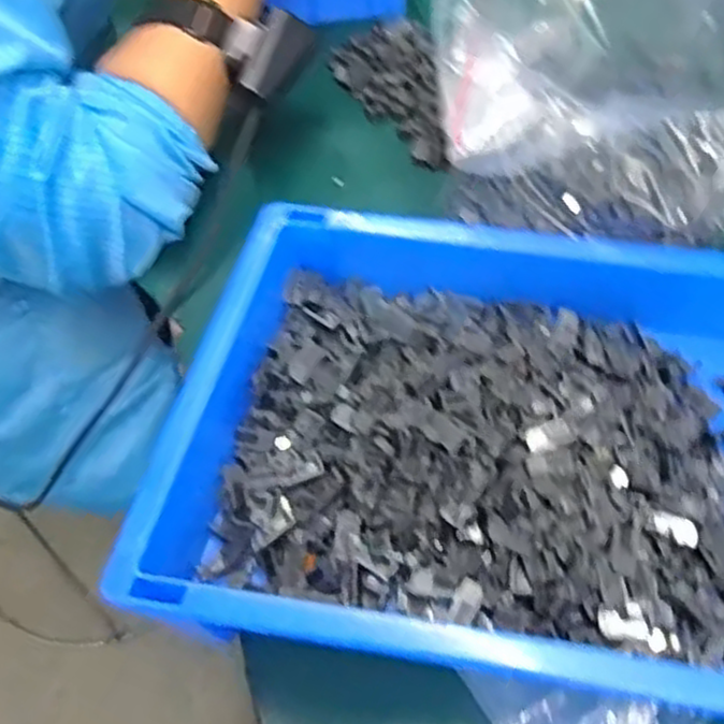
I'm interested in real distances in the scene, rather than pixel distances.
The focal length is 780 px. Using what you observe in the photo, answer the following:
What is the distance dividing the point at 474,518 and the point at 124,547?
0.145m

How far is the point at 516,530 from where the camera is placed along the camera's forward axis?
1.103ft

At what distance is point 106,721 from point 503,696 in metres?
0.873

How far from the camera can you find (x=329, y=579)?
0.348 meters

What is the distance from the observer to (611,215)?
1.236ft

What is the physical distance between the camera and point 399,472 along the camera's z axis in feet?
1.207

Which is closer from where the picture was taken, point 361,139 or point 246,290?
point 246,290

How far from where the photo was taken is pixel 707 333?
40.9cm

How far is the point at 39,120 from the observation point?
0.432 meters

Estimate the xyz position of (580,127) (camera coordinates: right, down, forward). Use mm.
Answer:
(109, -116, 371)

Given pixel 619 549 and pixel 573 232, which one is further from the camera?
pixel 573 232

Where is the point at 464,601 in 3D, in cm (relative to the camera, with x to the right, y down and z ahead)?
(4.5, 10.1, 34.0)

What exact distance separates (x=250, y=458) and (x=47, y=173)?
19.1 cm

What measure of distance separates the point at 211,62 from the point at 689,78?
293 millimetres

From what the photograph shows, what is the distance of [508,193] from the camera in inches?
15.81

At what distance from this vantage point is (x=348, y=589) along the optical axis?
354 millimetres

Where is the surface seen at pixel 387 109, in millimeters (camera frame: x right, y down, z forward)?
(19, -185, 561)

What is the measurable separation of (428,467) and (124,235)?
0.239 meters

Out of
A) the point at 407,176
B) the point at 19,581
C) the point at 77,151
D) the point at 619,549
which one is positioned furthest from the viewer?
the point at 19,581

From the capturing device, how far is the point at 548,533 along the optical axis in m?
0.332

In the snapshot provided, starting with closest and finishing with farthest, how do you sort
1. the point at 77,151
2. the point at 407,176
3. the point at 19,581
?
the point at 77,151 < the point at 407,176 < the point at 19,581

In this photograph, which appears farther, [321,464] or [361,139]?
[361,139]

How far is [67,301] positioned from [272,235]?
280 mm
